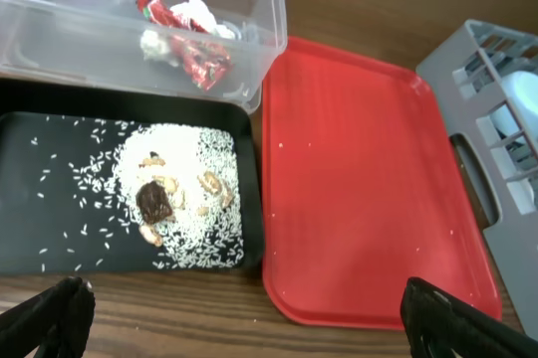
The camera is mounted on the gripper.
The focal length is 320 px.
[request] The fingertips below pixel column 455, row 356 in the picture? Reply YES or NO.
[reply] NO
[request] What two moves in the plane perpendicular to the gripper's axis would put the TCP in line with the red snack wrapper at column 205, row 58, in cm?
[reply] left 4.5 cm, up 3.8 cm
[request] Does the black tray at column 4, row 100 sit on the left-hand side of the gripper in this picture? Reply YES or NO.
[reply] YES
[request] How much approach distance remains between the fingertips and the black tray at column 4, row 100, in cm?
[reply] 24.7 cm
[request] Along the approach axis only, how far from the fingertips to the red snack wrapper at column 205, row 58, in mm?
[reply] 297 mm
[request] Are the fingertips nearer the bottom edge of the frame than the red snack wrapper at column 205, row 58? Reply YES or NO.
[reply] YES
